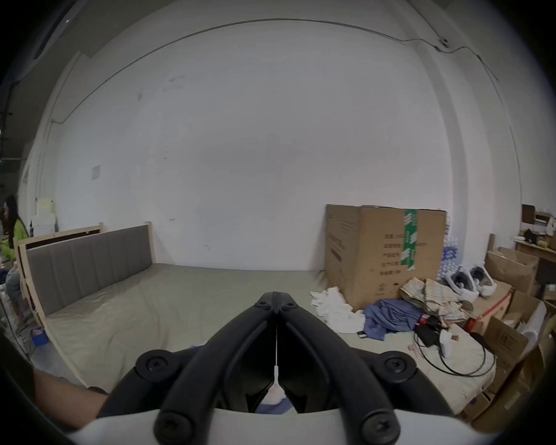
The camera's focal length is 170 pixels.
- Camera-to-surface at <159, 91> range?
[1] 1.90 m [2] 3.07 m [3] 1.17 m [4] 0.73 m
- 3
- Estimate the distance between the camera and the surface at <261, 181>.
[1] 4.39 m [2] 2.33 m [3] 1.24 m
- 3
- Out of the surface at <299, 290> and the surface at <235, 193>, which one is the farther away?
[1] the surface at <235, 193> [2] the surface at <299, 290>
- 1
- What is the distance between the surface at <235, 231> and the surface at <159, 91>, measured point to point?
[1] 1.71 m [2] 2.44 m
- 1
